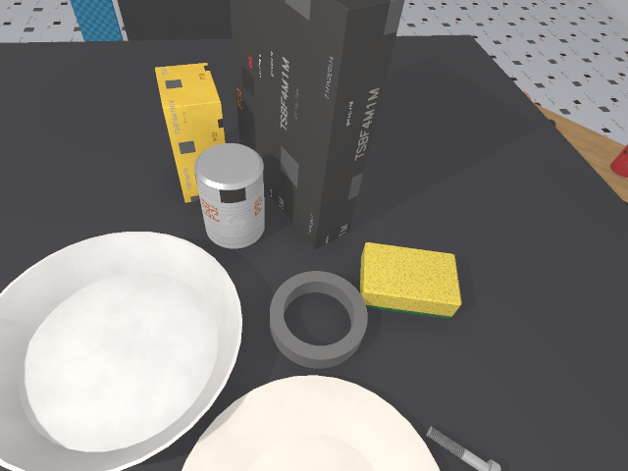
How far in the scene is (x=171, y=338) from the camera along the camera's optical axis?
0.419 meters

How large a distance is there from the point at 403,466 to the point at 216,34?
1.431 metres

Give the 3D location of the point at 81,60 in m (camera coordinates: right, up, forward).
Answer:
(-0.421, 0.318, 0.735)

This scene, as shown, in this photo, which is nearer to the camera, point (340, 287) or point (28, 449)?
point (28, 449)

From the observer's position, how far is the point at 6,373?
374mm

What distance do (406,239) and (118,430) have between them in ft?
1.255

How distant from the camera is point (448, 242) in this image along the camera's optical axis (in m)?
0.537

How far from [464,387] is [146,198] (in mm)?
448

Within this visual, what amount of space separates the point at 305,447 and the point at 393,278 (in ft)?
0.635

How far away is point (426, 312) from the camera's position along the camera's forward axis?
1.502ft

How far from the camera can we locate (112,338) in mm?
414

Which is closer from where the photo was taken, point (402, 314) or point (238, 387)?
point (238, 387)

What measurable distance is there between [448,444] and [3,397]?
0.401 metres

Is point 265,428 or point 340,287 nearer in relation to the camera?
point 265,428

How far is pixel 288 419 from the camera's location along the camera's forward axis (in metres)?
0.375

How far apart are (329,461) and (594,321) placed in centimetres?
35.4

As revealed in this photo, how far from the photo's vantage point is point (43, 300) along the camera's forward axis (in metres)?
0.420

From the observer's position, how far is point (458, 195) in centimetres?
59.6

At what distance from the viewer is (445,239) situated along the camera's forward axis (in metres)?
0.540

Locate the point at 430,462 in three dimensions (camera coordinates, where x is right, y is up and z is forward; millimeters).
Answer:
(103, -200, 357)

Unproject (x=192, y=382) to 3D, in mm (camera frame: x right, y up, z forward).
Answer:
(-118, -142, 393)
